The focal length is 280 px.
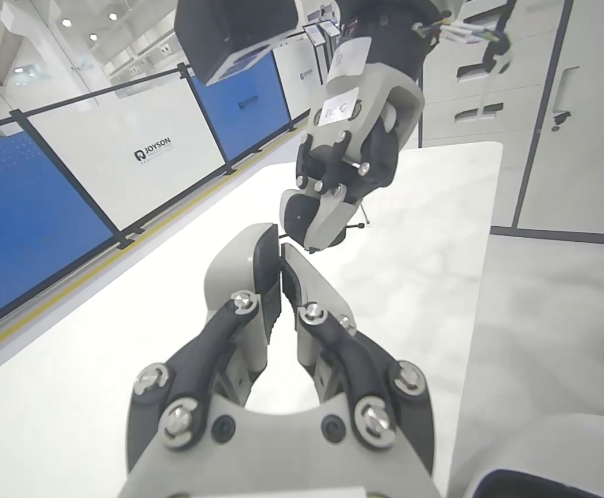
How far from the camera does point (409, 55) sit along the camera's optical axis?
0.149 m

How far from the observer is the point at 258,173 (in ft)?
2.512

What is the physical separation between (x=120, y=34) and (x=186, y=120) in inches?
111.69

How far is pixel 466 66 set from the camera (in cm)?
89.5

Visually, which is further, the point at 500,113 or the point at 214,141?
the point at 214,141

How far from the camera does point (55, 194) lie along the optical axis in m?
1.905

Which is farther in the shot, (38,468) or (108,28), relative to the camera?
(108,28)

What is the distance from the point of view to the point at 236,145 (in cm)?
296.1

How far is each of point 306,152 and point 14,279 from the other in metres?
2.856

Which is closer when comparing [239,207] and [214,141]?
[239,207]

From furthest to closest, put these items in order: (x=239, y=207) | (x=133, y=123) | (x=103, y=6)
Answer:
(x=103, y=6) → (x=133, y=123) → (x=239, y=207)

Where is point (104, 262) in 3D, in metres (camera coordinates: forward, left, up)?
(2.187, 1.792, -0.120)

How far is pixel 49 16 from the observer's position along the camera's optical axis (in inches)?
120.19

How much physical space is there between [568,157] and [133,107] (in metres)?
2.816

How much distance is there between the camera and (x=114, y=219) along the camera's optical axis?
2253mm

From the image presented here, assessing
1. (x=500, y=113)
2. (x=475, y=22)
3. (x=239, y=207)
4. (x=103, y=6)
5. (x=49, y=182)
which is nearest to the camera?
(x=239, y=207)

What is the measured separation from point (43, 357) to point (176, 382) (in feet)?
1.647

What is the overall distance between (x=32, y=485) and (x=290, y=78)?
12.995ft

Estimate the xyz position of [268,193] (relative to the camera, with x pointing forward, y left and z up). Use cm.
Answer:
(63.3, 8.4, 13.9)

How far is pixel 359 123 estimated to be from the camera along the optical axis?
0.493 feet

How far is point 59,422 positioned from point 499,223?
1497 millimetres

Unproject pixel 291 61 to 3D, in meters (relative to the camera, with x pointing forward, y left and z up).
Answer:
(3.275, 0.137, 2.411)

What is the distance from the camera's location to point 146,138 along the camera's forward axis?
225.0 centimetres
